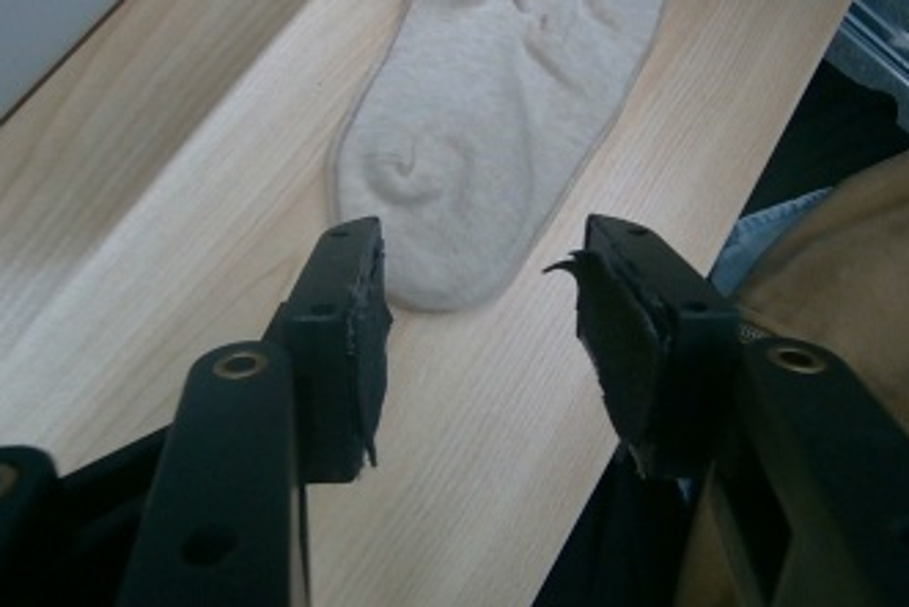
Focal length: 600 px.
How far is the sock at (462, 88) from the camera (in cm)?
21.6
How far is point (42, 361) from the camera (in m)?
0.172
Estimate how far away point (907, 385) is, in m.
0.240
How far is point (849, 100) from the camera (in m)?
0.364
